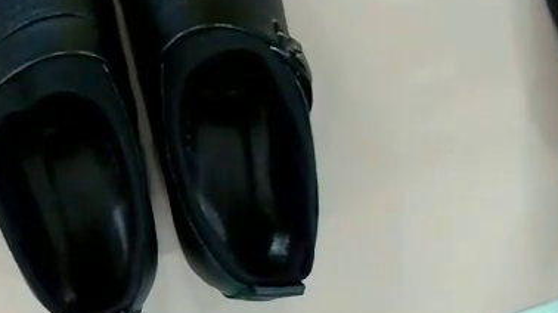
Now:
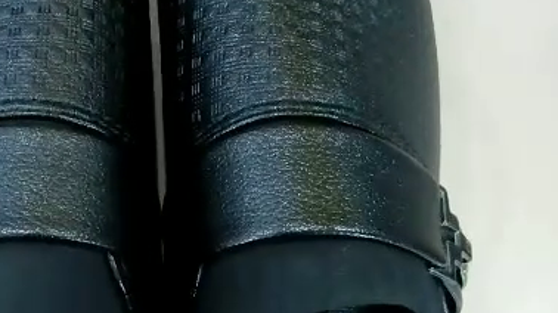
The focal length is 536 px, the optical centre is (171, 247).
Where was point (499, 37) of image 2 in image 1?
out of view
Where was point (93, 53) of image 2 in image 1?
out of view
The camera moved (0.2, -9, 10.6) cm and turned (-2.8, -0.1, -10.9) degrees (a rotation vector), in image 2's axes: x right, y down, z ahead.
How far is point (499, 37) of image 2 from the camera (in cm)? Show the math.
Same point in image 1: out of view, so can't triangulate
Depth ≈ 17.0 cm
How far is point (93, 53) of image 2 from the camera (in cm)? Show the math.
Same point in image 1: out of view, so can't triangulate
Depth ≈ 11.4 cm
